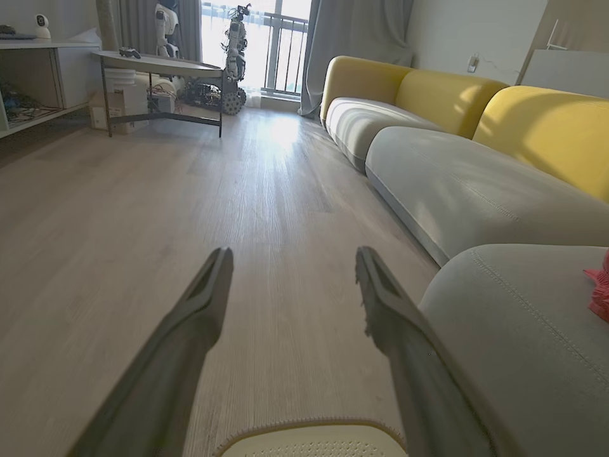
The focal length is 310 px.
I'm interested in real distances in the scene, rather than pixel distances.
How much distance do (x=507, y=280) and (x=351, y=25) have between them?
3.41 meters

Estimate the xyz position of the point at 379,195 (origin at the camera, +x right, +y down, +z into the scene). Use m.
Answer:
(0.400, -0.182, 1.685)

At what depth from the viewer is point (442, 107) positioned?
78.78 inches

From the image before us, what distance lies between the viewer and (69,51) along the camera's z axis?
159.0 cm

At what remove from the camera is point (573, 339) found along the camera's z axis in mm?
413

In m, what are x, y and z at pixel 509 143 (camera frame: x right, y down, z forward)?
(0.977, -0.408, 1.461)

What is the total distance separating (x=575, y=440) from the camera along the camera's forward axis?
36.4 centimetres

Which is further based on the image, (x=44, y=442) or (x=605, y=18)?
(x=605, y=18)

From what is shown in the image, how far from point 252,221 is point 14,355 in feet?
2.57

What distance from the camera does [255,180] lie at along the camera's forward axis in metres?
1.60

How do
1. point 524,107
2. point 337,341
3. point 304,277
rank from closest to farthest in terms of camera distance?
point 337,341
point 304,277
point 524,107

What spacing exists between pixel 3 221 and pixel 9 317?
0.50m

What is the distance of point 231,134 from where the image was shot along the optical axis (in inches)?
91.39

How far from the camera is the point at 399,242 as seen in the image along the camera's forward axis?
1.26 meters

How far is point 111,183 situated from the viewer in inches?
52.64

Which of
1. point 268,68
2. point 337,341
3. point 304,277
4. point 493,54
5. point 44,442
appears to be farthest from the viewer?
point 268,68

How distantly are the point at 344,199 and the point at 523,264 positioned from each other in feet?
3.46

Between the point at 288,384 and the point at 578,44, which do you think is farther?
the point at 578,44

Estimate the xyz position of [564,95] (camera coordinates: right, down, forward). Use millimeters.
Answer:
(1102, -564, 1271)

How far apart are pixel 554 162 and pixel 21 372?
1.77 metres

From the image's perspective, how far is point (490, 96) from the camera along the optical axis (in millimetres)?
1702

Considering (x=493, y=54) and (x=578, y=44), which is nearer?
(x=578, y=44)

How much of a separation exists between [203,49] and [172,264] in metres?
3.02
